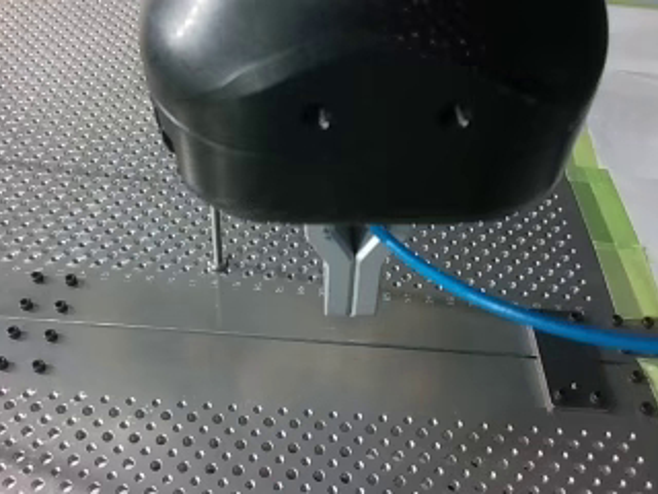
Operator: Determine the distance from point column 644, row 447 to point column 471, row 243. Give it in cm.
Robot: About 23.6 cm, straight-line.
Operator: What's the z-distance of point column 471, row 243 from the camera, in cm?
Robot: Somewhere near 63.9 cm.
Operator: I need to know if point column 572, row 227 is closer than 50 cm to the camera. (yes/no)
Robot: No
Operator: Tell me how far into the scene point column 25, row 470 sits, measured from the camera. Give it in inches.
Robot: Maybe 17.4 in.
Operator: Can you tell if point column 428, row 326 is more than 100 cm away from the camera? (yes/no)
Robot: No
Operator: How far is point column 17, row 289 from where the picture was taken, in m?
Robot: About 0.547 m from the camera.
